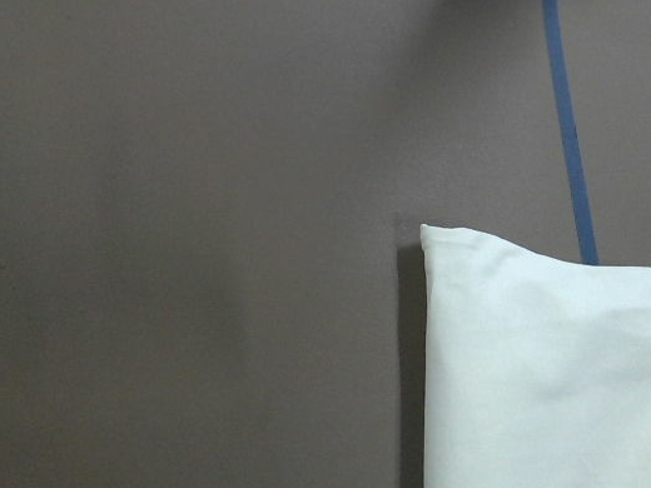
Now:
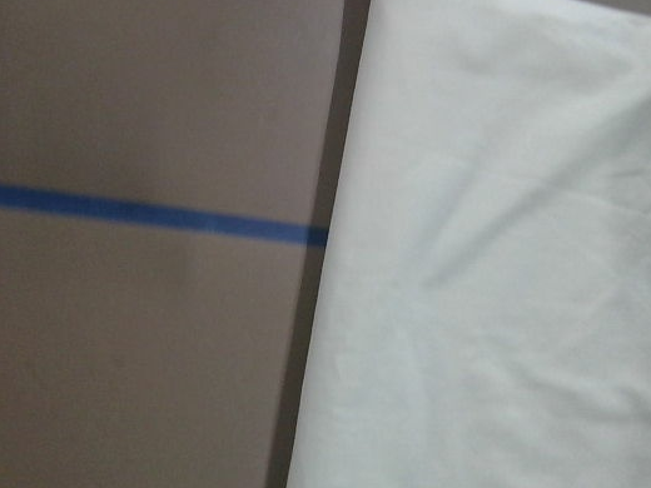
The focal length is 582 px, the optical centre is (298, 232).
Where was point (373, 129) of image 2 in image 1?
[451, 487]
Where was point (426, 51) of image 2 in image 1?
[494, 378]
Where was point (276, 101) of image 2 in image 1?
[339, 476]
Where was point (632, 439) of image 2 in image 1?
out of view
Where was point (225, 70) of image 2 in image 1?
[282, 453]
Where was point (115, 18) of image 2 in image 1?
[165, 424]
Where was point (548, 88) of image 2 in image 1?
[642, 381]
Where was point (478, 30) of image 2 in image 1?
[548, 336]
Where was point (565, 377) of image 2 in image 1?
out of view
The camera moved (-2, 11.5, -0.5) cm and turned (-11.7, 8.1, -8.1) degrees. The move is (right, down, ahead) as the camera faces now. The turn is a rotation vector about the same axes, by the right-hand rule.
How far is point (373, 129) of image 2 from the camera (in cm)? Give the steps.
Match in image 1: (451, 487)
Lens distortion: small
Corrected for the turn = (451, 487) rotated by (11.7, -8.1, 8.1) degrees = (333, 363)
Parallax in y = 363 - 129 = 234 px
Pixels from centre = 363 - 232 = 131 px
Depth = (focal length * move down - pixels from centre * move ahead) / parallax = (582 * 11.5 - 131 * (-0.5)) / 234 = (6693 - (-65.5)) / 234 = 6758.5 / 234 = 28.9 cm
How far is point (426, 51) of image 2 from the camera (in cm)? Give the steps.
Match in image 1: (494, 378)
Lens distortion: small
Corrected for the turn = (494, 378) rotated by (11.7, -8.1, 8.1) degrees = (389, 272)
Parallax in y = 272 - 51 = 221 px
Pixels from centre = 272 - 232 = 40 px
Depth = (focal length * move down - pixels from centre * move ahead) / parallax = (582 * 11.5 - 40 * (-0.5)) / 221 = (6693 - (-20)) / 221 = 6713 / 221 = 30.4 cm
